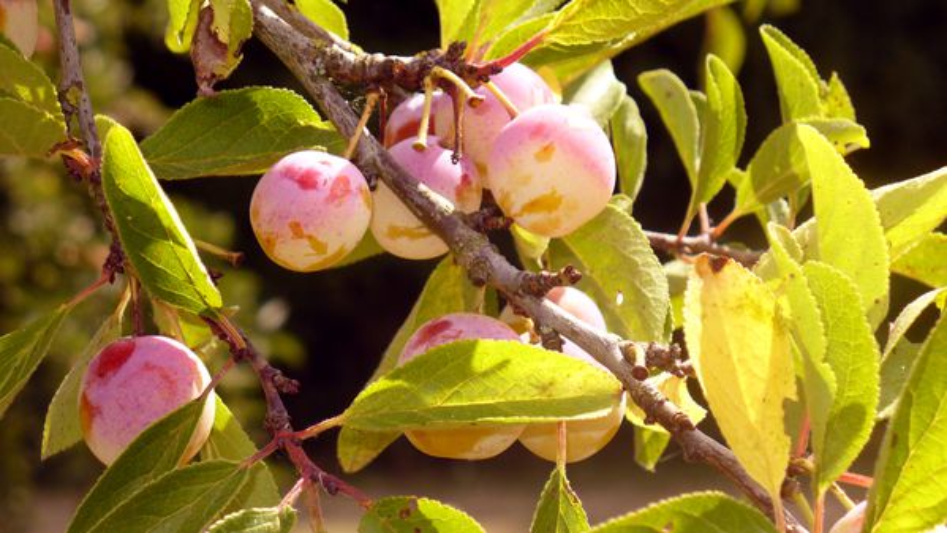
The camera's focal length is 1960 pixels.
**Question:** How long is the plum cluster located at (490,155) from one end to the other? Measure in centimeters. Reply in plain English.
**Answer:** Based on the photo, the length of the plum cluster located at (490,155) is estimated at 9.0 centimeters.

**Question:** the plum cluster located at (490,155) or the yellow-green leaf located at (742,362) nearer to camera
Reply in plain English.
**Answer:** The plum cluster located at (490,155) and the yellow-green leaf located at (742,362) differ in depth, and the closer of them is the yellow-green leaf.

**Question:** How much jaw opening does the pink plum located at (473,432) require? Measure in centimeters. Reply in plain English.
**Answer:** A gripper closing on the pink plum located at (473,432) needs an opening of about 3.4 centimeters.

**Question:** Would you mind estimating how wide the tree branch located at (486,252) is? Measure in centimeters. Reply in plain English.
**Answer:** From the image, the width of the tree branch located at (486,252) is estimated at 0.8 centimeters.

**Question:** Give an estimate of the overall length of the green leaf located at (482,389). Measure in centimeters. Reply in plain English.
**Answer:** Lengthwise, the green leaf located at (482,389) comes in at around 5.9 centimeters.

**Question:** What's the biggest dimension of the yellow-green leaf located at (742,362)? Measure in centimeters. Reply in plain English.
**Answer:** The longest side of the yellow-green leaf located at (742,362) is approximately 5.6 centimeters.

